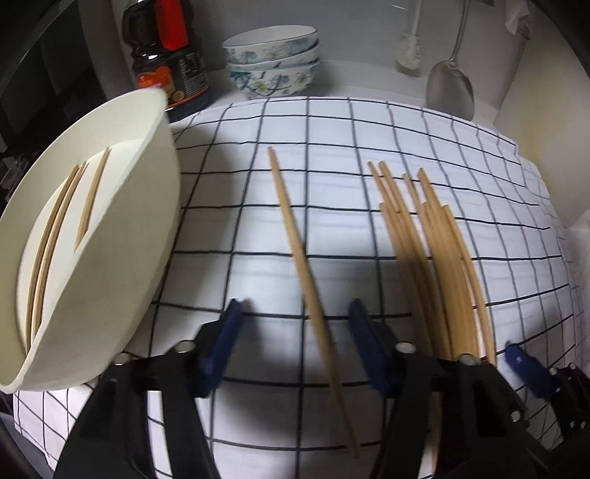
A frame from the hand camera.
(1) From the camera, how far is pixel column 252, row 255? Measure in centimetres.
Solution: 14.3cm
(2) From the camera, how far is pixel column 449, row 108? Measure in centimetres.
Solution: 21.4cm
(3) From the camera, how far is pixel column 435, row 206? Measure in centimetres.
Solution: 16.1cm
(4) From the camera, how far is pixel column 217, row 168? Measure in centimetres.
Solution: 18.5cm
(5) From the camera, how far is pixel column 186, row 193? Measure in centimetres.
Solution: 17.3cm
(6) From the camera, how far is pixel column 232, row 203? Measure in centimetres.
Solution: 16.5cm
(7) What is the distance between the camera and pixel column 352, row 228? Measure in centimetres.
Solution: 15.3cm
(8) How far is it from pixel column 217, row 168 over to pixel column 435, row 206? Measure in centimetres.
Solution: 19.1cm
